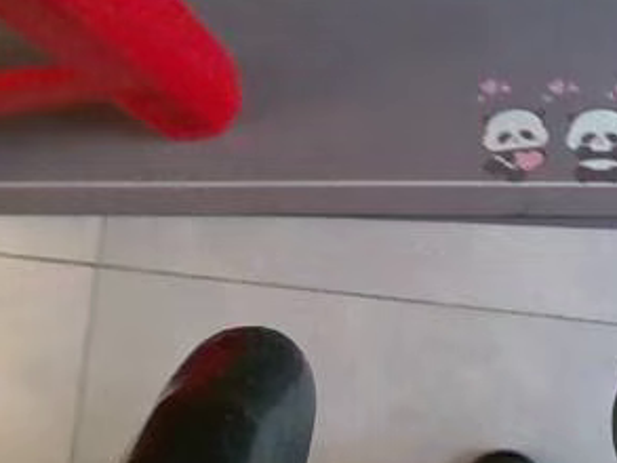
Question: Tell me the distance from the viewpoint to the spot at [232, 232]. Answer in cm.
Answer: 69.0

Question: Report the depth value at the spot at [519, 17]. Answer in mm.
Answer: 655

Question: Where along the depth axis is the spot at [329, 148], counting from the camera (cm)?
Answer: 67.6

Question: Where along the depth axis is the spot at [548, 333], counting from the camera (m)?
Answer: 0.624

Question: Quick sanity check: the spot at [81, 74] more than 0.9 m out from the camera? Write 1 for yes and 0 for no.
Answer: 0

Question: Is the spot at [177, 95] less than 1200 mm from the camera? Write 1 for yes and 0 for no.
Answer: 1

